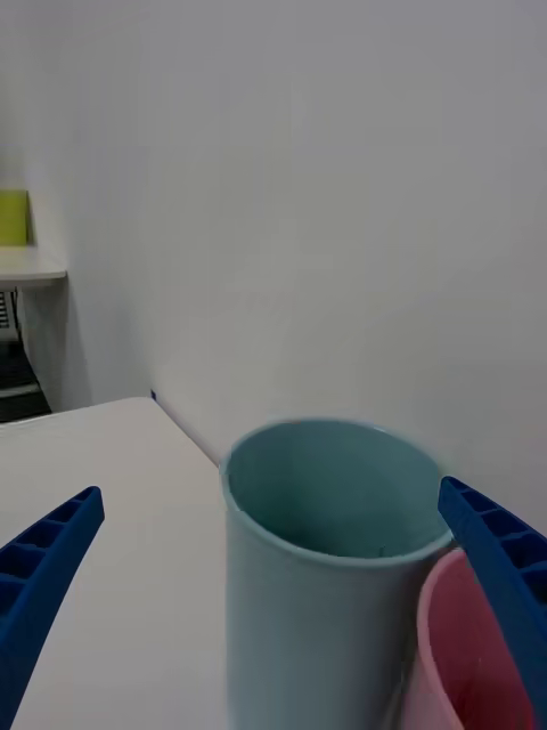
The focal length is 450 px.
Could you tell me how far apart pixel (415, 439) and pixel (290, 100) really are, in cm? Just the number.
33.8
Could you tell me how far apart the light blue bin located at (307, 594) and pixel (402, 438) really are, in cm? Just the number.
15.9
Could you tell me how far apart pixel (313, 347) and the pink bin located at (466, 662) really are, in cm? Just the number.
28.6
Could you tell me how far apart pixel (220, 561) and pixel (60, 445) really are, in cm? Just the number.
35.7
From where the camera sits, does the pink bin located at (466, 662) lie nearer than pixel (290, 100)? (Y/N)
Y.
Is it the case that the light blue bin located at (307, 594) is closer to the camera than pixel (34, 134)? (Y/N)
Y.
